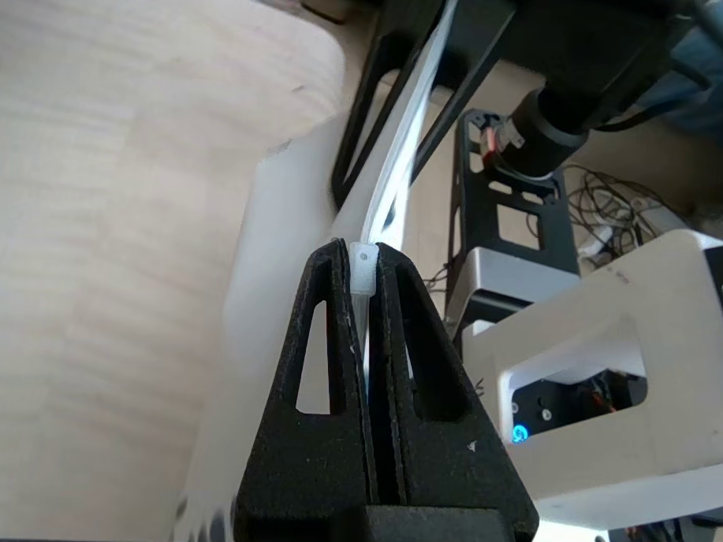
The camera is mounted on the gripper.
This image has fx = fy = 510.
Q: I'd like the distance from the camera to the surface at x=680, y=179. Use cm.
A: Approximately 183.9 cm.
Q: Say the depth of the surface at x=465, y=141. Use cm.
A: Approximately 64.8 cm.
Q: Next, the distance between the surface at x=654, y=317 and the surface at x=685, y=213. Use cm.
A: Approximately 191.5 cm.
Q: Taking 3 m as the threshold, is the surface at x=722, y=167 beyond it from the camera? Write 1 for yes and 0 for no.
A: 0
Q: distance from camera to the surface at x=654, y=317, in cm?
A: Approximately 32.7 cm.
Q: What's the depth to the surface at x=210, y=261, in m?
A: Approximately 0.248 m.
